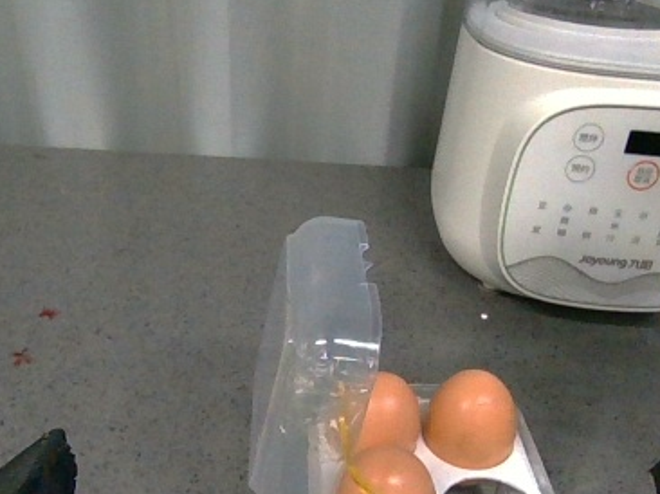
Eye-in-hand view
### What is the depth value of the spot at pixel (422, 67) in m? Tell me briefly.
0.679 m.

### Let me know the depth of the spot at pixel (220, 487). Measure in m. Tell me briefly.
Maybe 0.334 m.

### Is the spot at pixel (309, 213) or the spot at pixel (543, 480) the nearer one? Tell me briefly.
Should be the spot at pixel (543, 480).

